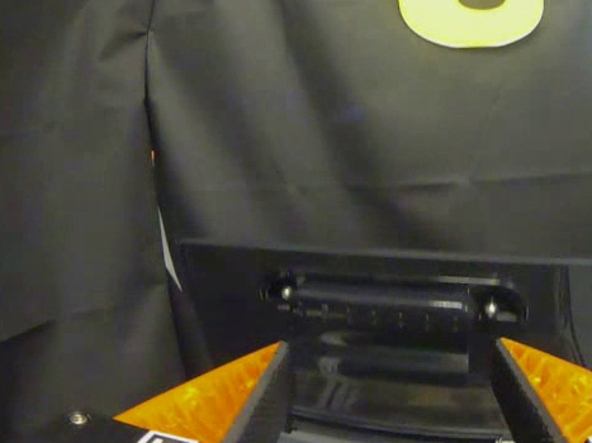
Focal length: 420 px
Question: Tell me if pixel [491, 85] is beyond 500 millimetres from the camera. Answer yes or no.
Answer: Yes.

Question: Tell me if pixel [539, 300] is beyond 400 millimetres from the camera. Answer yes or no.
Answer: No.

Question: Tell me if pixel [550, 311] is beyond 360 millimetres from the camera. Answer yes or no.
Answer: No.

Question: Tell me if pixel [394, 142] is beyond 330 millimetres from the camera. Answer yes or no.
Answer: Yes.

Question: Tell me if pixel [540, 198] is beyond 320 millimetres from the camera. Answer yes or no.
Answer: Yes.

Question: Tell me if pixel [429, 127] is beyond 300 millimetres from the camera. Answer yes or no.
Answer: Yes.

